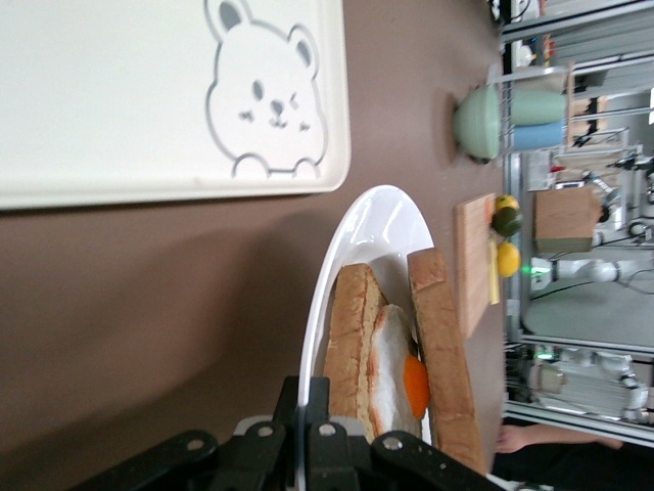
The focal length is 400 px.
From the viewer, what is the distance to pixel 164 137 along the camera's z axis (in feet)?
0.57

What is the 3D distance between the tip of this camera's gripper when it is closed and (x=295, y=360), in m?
0.10

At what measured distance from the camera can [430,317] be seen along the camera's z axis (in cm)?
21.2

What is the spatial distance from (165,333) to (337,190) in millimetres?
181

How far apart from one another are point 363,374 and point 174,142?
13.8 centimetres

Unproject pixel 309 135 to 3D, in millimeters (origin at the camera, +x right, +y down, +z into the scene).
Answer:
(-15, -79, 272)

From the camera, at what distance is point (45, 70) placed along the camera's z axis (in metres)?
0.13

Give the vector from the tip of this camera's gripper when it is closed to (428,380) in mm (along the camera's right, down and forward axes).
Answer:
(60, 3, 34)

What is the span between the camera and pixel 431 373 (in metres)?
0.20

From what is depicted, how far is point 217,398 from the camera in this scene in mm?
205

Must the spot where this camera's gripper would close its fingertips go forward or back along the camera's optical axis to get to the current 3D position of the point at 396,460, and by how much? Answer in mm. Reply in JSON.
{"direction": "back", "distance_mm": 63}

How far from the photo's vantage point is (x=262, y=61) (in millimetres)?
230

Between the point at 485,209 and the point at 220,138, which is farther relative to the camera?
the point at 485,209

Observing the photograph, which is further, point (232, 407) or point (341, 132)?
point (341, 132)

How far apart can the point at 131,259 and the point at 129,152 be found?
1.71 inches

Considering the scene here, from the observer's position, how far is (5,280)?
127 mm

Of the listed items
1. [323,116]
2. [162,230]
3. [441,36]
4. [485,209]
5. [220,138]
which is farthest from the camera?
[485,209]

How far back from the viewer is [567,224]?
8.175ft

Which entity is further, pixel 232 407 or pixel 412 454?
pixel 232 407

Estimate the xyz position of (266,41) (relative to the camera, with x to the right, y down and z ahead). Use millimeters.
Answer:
(-38, -123, 233)

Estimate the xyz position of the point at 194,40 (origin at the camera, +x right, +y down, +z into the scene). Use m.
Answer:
(-0.065, -0.100, 0.188)

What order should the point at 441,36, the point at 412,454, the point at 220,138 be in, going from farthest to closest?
the point at 441,36, the point at 220,138, the point at 412,454

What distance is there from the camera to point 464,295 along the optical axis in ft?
2.24

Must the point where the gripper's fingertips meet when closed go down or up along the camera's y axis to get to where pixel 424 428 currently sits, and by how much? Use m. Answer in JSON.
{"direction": "down", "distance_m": 0.032}

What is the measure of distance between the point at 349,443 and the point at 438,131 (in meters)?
0.53

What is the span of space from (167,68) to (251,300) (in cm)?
12.5

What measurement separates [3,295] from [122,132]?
0.07 m
